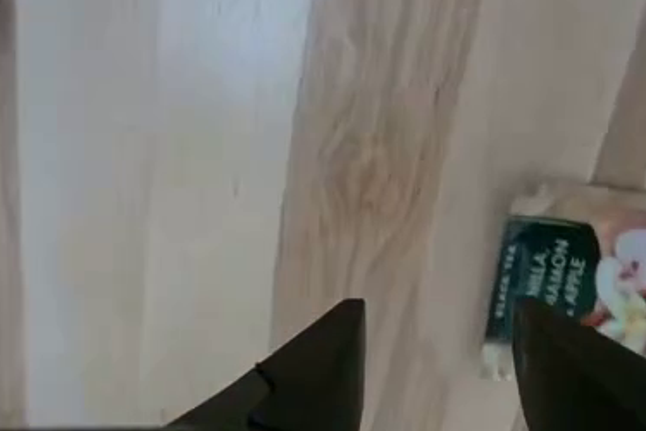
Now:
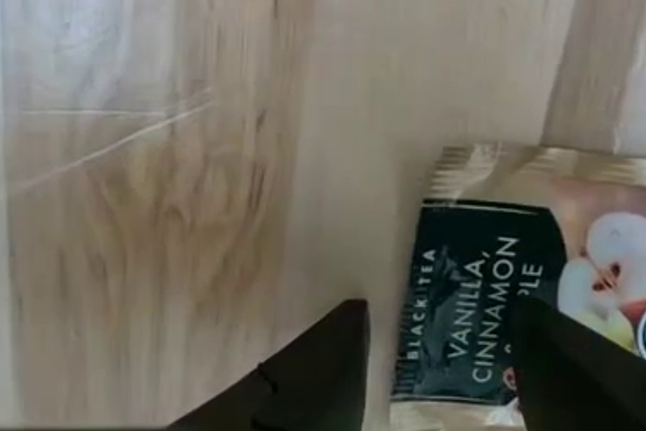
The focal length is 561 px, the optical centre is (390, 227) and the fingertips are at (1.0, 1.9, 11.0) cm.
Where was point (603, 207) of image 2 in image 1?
[627, 225]
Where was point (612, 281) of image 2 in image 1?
[632, 273]
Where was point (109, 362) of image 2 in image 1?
[322, 286]
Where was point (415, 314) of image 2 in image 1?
[501, 287]
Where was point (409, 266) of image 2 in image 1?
[499, 254]
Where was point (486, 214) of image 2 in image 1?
[548, 226]
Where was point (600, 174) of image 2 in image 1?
[625, 204]
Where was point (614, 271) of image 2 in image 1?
[634, 266]
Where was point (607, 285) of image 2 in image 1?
[629, 275]
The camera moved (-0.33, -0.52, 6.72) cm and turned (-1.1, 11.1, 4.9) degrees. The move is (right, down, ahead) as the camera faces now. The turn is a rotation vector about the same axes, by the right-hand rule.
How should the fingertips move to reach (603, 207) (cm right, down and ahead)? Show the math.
Same point in image 1: (627, 225)
Lens distortion: small
Without the rotation = (627, 225) rotated by (1.1, -11.1, -4.9) degrees = (506, 200)
Shift in x = 506 - 603 = -97 px
Pixels from centre = 506 - 390 = 116 px
Depth = (focal length × move right - pixels from centre × move ahead) / shift = (561 × (-0.33) - 116 × 6.72) / (-97) = (-185.13 - 779.52) / (-97) = -964.65 / (-97) = 9.9 cm
Right of the camera = (x - centre x) × depth / focal length = (603 - 390) × 9.9 / 561 = 3.8 cm
Down from the camera = (y - centre y) × depth / focal length = (207 - 227) × 9.9 / 561 = -0.4 cm
From the fingertips = (right, down, depth) - fingertips = (3.8, -0.4, 9.9) - (1.0, 1.9, 11.0) = (2.8, -2.3, -1.1) cm
Is that point where the fingertips would close? no
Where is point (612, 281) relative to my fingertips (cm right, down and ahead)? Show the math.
Same point in image 1: (632, 273)
Lens distortion: small
Without the rotation = (632, 273) rotated by (1.1, -11.1, -4.9) degrees = (514, 245)
Shift in x = 514 - 612 = -98 px
Pixels from centre = 514 - 390 = 124 px
Depth = (focal length × move right - pixels from centre × move ahead) / shift = (561 × (-0.33) - 124 × 6.72) / (-98) = (-185.13 - 833.28) / (-98) = -1018.41 / (-98) = 10.4 cm
Right of the camera = (x - centre x) × depth / focal length = (612 - 390) × 10.4 / 561 = 4.1 cm
Down from the camera = (y - centre y) × depth / focal length = (281 - 227) × 10.4 / 561 = 1.0 cm
From the fingertips = (right, down, depth) - fingertips = (4.1, 1.0, 10.4) - (1.0, 1.9, 11.0) = (3.1, -0.9, -0.6) cm
Is that point where the fingertips would close? maybe
